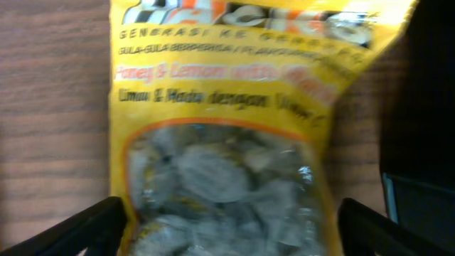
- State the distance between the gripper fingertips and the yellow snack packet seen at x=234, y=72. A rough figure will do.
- Distance is 6 centimetres.
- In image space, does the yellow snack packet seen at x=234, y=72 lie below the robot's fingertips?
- No.
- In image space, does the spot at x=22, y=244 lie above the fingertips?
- No.
